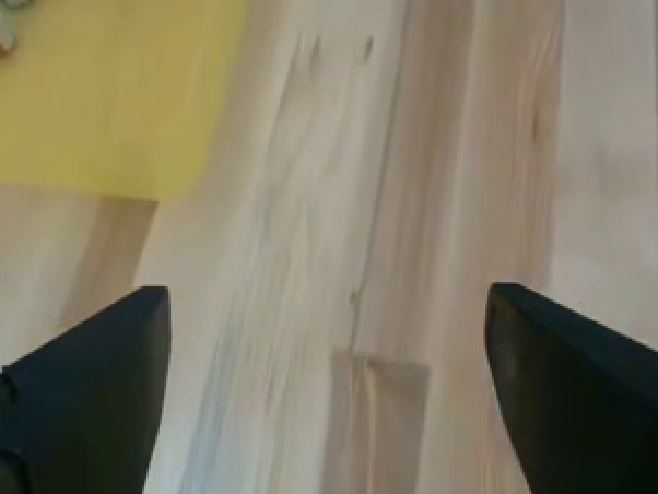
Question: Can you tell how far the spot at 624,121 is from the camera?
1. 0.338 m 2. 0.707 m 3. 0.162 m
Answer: 1

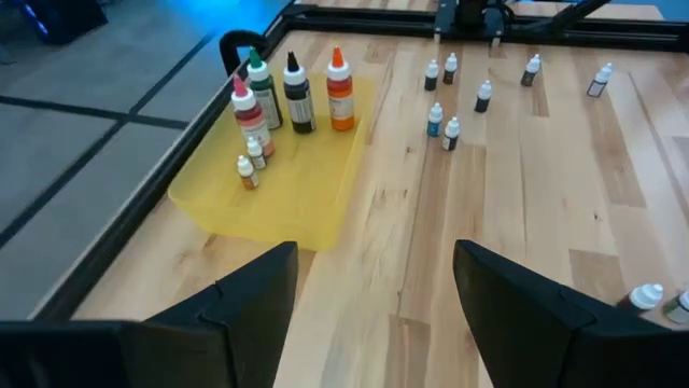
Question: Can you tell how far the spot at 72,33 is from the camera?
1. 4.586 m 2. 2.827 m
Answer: 2

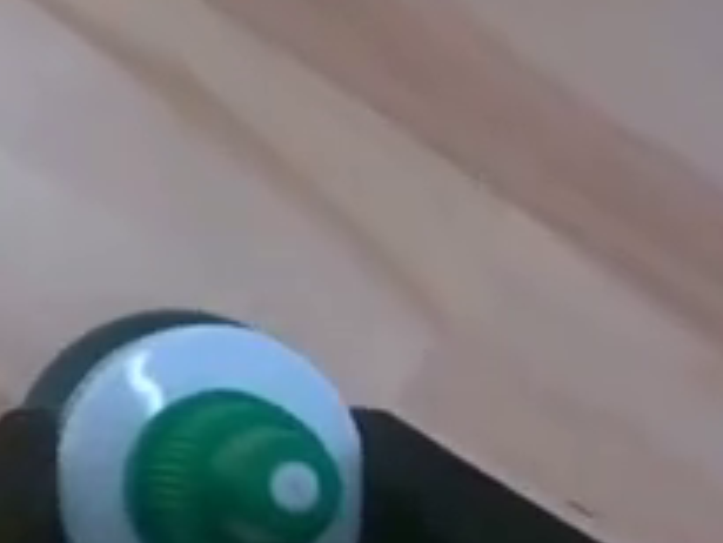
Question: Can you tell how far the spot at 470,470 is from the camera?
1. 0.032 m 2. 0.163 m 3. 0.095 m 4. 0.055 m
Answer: 3

